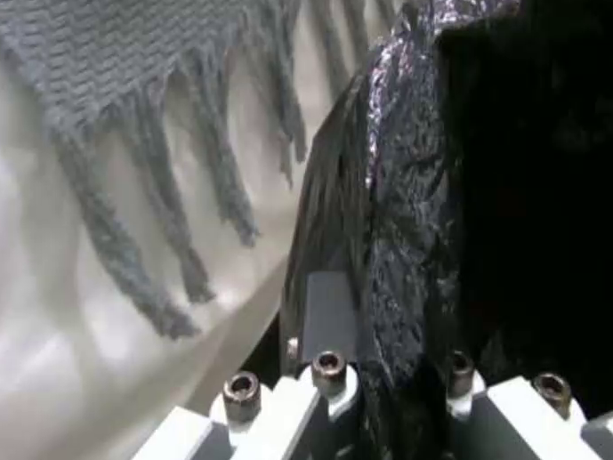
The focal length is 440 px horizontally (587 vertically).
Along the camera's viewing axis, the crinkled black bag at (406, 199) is 11 centimeters out.
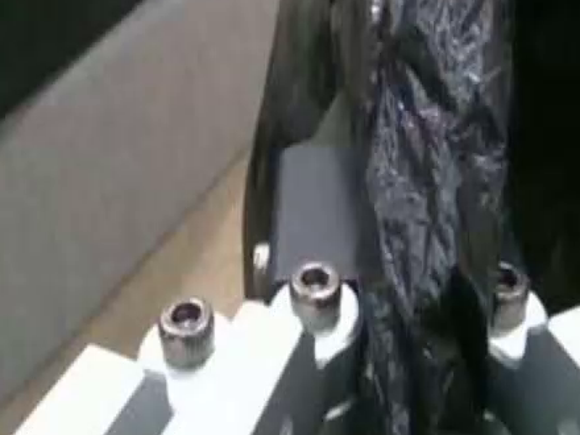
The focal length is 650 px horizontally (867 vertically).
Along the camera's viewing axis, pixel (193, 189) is 66 centimeters out.
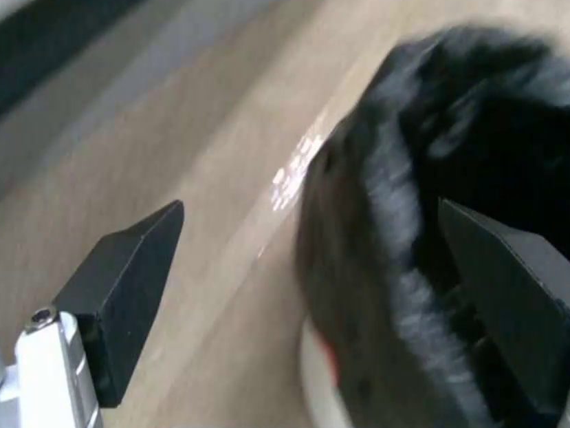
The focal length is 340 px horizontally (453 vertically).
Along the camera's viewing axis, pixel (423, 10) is 72 centimeters out.
